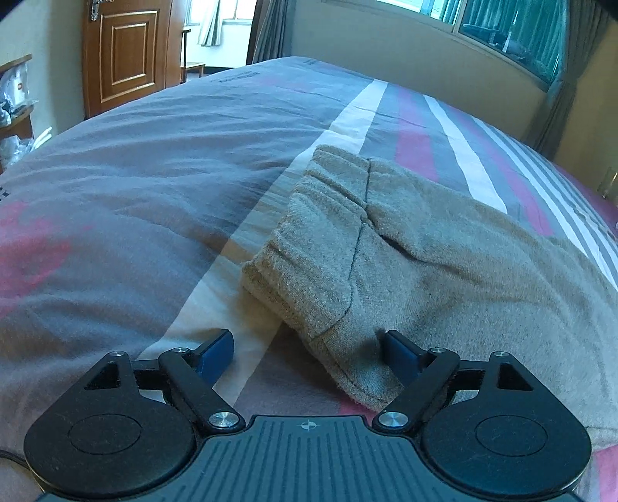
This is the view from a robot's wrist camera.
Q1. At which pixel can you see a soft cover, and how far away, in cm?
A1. x=154, y=173, 21.0 cm

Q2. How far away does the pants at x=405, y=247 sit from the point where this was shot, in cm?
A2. 16.9 cm.

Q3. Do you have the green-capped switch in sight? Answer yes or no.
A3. No.

